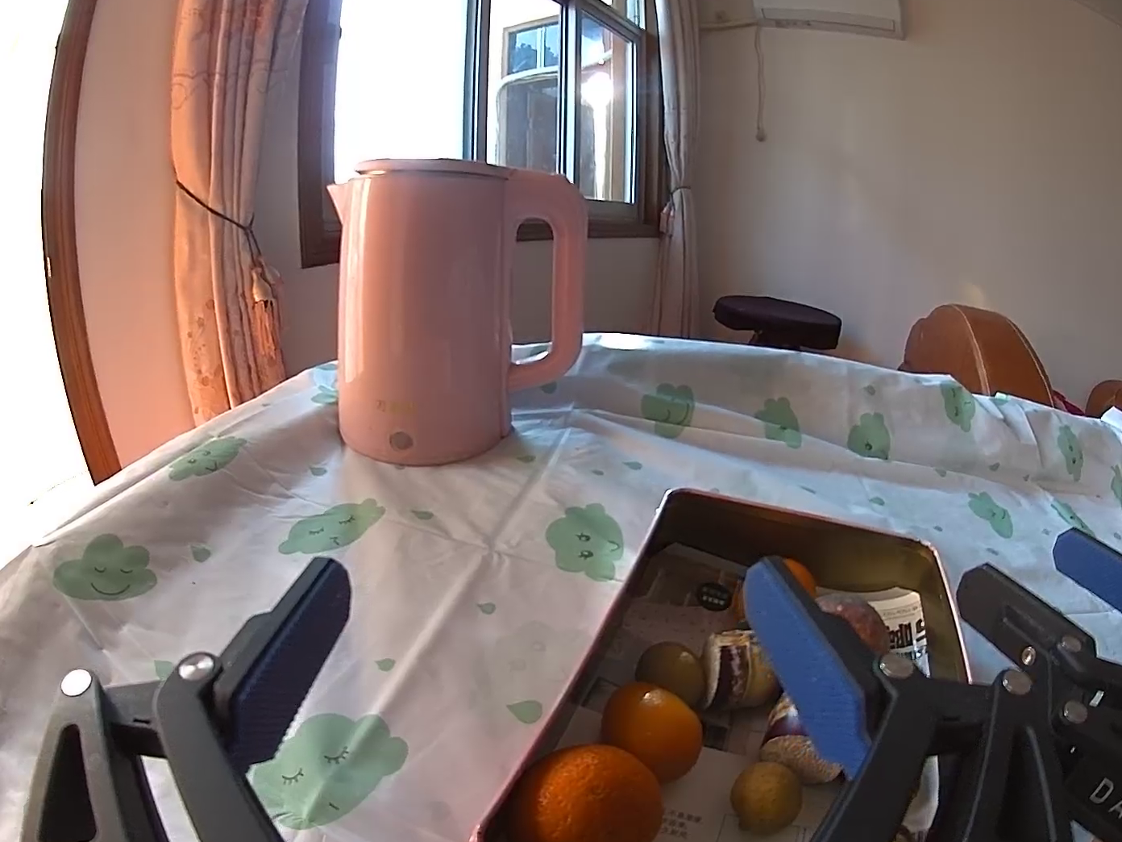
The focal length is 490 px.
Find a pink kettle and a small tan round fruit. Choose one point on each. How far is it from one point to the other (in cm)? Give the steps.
Pink kettle: at (427, 241), depth ≈ 30.1 cm
Small tan round fruit: at (762, 798), depth ≈ 11.2 cm
Offset across the image ≈ 28.0 cm
Depth offset = 30.1 − 11.2 = 18.9 cm
Distance = √(offset across the image² + depth offset²) = √(28.0² + 18.9²) = 33.8 cm
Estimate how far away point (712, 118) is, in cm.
212.7
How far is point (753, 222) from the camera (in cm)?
222.2
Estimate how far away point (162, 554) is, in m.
0.212
